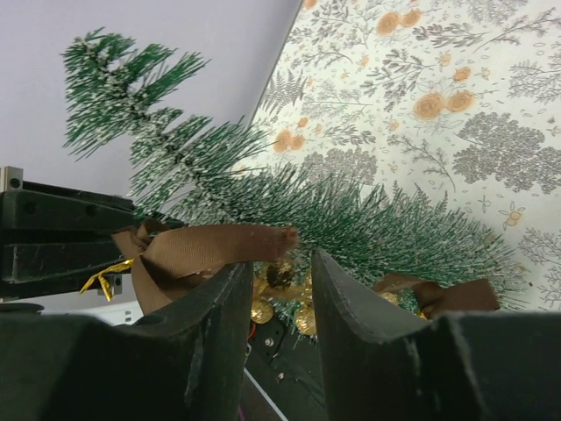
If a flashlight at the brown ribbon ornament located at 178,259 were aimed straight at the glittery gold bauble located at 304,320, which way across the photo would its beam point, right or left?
right

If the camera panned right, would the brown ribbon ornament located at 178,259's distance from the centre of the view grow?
yes

